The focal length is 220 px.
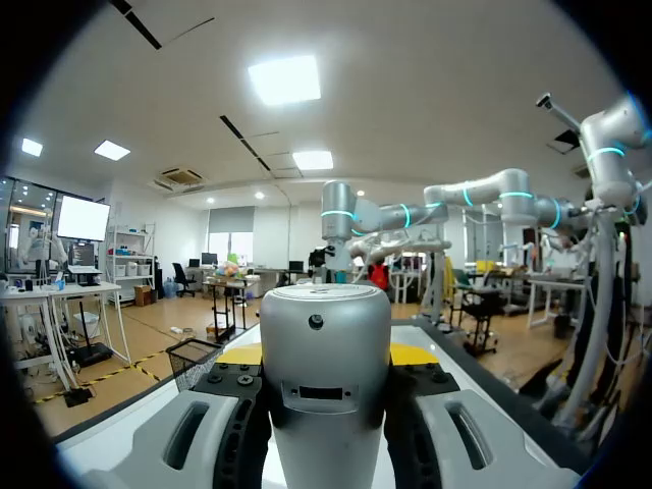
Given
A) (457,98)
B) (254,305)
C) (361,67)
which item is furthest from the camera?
(254,305)

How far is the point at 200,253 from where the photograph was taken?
517.1cm

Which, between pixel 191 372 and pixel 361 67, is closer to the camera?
pixel 191 372

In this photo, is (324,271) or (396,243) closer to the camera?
(324,271)

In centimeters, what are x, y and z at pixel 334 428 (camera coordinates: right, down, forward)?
(0.1, 6.7, 6.2)

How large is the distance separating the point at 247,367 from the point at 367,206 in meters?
0.694

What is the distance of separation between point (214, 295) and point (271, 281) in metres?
2.886

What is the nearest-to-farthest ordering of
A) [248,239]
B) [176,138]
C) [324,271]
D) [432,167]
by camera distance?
1. [324,271]
2. [176,138]
3. [432,167]
4. [248,239]

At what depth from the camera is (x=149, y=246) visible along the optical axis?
11.801 feet

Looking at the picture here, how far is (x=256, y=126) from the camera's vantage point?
7.353 ft

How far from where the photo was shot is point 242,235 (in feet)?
16.505

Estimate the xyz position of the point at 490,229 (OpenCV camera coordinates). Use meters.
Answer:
(3.652, -0.515, 3.950)

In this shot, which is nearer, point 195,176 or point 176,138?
point 176,138

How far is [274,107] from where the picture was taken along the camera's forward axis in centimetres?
190.8

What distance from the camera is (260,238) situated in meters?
5.020

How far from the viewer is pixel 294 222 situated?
5.040 metres

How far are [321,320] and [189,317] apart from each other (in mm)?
3786

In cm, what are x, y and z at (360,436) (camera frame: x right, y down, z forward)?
(1.2, 7.5, 6.4)

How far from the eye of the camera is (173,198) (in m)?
4.045

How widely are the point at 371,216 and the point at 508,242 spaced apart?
525.4cm

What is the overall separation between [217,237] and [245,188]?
1695 millimetres

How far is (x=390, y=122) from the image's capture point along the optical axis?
2.203 m

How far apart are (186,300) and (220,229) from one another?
6.543 ft
